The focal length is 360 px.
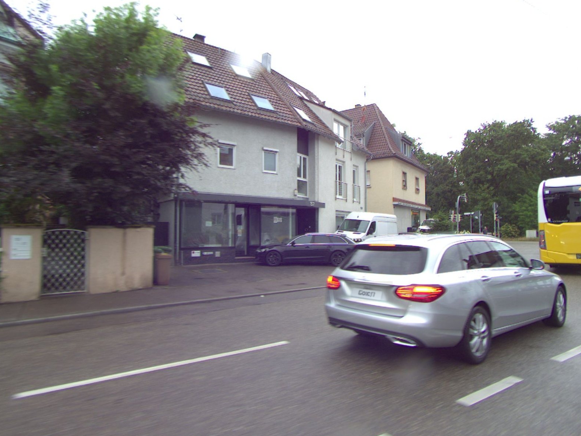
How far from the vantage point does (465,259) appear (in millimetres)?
4554

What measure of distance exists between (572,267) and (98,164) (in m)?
16.6

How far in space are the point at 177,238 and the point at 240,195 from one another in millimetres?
3446

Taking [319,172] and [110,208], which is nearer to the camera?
[110,208]

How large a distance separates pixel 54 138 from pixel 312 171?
14.8 metres

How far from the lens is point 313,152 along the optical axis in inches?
840

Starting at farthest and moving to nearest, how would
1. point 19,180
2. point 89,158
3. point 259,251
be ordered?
point 259,251
point 89,158
point 19,180

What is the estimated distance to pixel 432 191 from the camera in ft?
215

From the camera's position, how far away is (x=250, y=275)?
499 inches

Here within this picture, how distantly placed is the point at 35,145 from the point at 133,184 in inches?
89.4

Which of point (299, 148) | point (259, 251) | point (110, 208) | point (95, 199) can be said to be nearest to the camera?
point (95, 199)

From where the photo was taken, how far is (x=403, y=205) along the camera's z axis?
3451 centimetres

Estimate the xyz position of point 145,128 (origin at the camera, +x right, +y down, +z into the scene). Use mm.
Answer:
(-3608, -2130, 8900)

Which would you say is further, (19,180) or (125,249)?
(125,249)

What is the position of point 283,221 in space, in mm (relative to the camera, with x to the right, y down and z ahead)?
(-410, 182, 19834)

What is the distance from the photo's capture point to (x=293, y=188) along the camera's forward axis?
19.7 m

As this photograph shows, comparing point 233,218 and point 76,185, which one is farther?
point 233,218

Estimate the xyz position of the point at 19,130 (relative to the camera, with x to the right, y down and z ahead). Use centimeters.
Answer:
(-599, -185, 775)

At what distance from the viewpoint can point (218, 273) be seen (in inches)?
509

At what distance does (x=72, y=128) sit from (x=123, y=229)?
2866mm

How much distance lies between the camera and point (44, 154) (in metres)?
7.97

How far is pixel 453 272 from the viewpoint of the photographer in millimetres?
4338

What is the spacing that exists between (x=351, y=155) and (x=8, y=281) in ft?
68.6
